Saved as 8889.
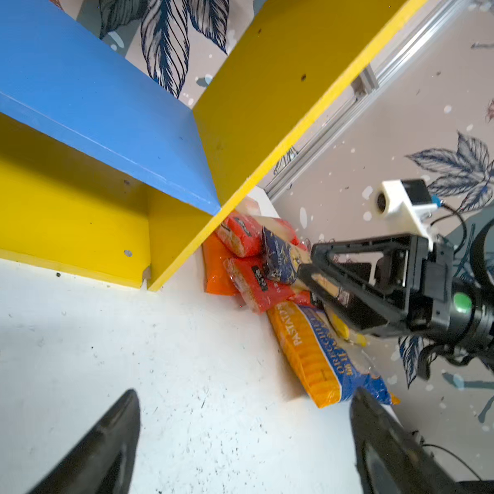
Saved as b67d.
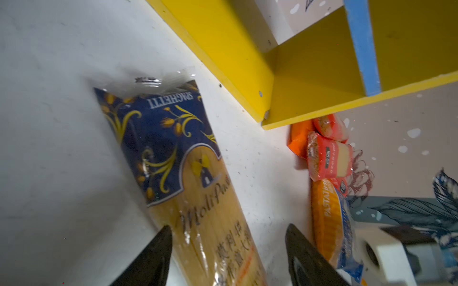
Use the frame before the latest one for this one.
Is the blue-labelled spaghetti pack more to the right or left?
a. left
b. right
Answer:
b
